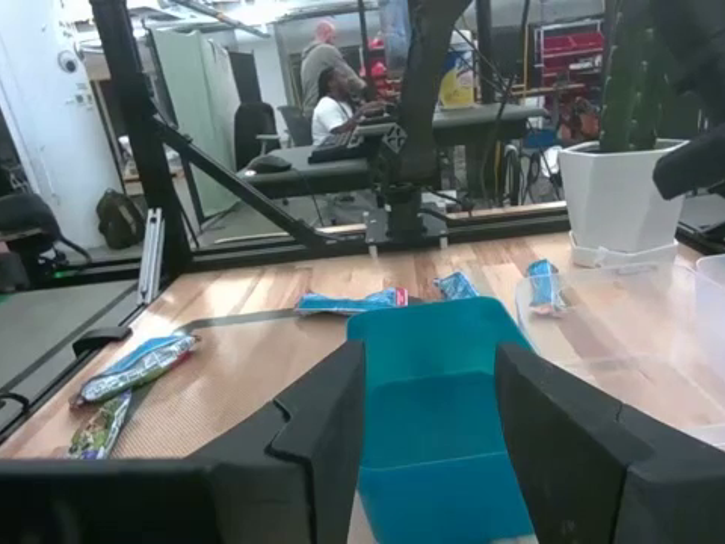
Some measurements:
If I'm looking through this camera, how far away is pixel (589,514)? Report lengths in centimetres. 7 cm
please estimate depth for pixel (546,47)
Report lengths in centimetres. 272 cm
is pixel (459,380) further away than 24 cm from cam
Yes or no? Yes
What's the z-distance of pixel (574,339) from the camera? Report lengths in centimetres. 45 cm
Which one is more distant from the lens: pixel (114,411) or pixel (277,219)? Pixel (277,219)
